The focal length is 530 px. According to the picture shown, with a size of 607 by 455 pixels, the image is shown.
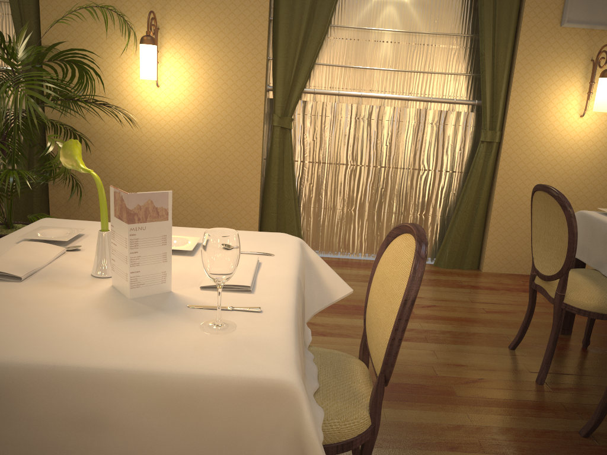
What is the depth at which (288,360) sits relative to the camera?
1.10 meters

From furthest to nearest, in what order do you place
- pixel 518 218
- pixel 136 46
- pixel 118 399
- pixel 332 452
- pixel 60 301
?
pixel 518 218 → pixel 136 46 → pixel 332 452 → pixel 60 301 → pixel 118 399

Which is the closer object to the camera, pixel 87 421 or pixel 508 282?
pixel 87 421

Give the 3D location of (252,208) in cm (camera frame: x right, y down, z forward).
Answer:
(-41, -15, 415)

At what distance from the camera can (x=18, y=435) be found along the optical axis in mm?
1038

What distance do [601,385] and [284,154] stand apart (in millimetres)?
2577

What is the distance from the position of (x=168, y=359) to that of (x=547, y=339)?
2.69 metres

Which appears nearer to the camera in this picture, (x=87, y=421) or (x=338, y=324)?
(x=87, y=421)

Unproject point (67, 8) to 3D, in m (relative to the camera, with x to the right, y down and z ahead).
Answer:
(-1.70, -1.58, 3.79)

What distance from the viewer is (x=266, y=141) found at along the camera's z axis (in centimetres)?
420

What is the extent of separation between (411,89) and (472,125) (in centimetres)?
57

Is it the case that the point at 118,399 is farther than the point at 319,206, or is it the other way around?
the point at 319,206

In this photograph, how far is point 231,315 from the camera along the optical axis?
4.21 ft

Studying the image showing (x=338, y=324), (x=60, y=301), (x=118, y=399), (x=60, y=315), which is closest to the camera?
(x=118, y=399)

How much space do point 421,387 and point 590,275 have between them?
3.50 ft

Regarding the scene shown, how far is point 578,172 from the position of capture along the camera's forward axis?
4.09 meters

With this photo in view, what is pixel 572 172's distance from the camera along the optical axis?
4.09 metres

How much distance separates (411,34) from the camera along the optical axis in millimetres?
4060

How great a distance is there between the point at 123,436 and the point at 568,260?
211cm

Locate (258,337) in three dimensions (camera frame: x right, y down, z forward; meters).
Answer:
(-0.10, 0.25, 1.18)

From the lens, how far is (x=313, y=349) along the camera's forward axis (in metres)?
1.72

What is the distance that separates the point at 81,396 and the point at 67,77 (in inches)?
138

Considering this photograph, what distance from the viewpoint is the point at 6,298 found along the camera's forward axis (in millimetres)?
1292
